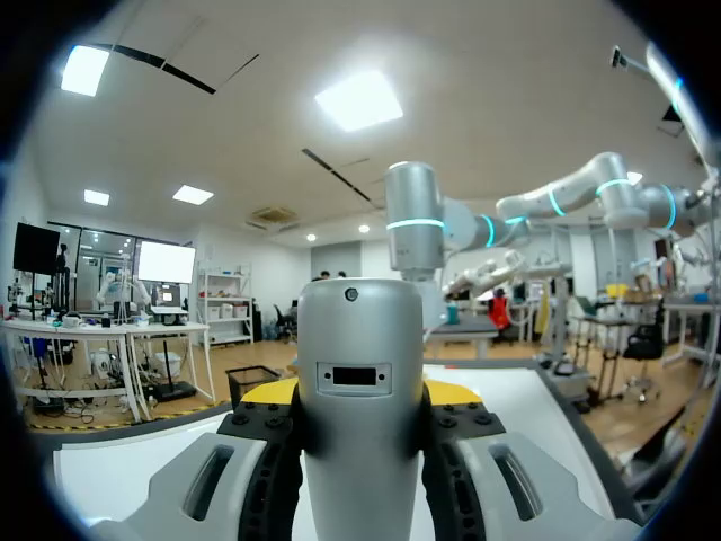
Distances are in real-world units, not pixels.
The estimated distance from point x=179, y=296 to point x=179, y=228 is 3.69 m.
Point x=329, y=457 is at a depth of 0.07 m.
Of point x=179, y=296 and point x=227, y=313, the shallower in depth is point x=179, y=296.
